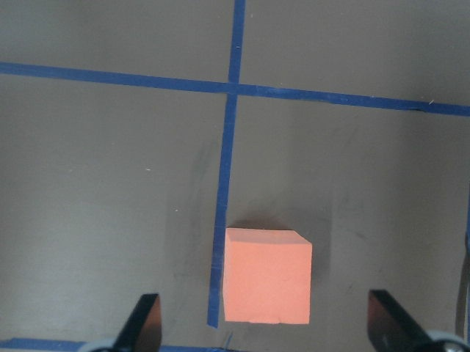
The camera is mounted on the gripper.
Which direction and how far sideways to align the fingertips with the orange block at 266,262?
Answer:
9 millimetres to the right
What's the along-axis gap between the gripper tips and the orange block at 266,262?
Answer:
85 millimetres
